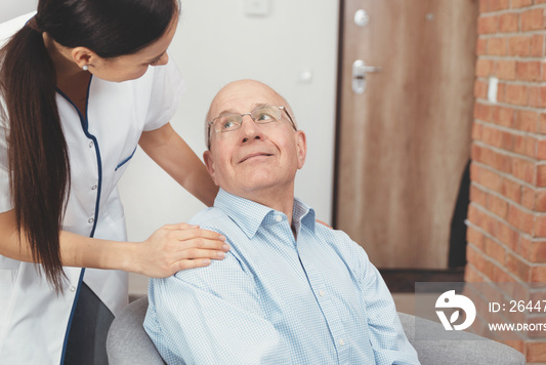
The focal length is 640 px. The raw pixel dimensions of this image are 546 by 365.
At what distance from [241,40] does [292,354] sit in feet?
8.66

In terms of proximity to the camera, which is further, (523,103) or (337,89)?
(337,89)

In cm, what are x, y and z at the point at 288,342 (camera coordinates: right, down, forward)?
(3, 30, 120)

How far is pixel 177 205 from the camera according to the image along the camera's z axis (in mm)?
3669

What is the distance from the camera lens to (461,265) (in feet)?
12.3

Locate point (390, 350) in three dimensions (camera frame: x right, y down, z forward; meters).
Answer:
(0.24, 0.35, 1.34)

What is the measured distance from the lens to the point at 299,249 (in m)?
1.36

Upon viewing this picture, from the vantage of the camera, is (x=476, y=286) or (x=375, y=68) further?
(x=375, y=68)

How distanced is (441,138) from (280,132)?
8.19 feet

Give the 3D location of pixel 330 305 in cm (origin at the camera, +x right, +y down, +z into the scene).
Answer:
(11, 24, 128)

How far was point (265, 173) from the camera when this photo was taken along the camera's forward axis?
1350 mm

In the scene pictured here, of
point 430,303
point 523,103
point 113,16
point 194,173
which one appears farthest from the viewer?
point 430,303

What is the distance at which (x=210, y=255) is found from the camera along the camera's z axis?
1.17 m

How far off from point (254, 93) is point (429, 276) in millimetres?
2646

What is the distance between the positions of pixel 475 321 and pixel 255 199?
135cm

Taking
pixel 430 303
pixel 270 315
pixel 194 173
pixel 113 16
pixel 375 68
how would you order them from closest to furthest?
pixel 113 16 < pixel 270 315 < pixel 194 173 < pixel 430 303 < pixel 375 68

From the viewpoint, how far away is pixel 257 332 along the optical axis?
111 centimetres

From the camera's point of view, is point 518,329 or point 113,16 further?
point 518,329

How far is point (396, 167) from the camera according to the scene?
372 cm

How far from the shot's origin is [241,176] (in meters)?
1.35

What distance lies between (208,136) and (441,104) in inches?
99.2

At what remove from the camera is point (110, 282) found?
1424 mm

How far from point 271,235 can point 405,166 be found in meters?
2.52
